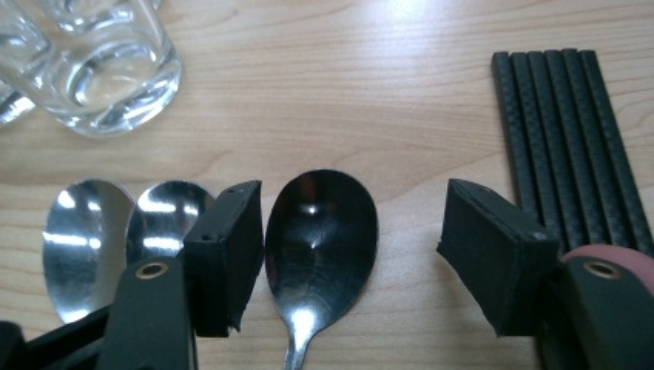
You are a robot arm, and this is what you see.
foreground pick, the surface at (293, 131) vs the surface at (218, 17): the surface at (293, 131)
the surface at (480, 304) range from camera: 8cm
the surface at (54, 256) depth estimate: 11cm
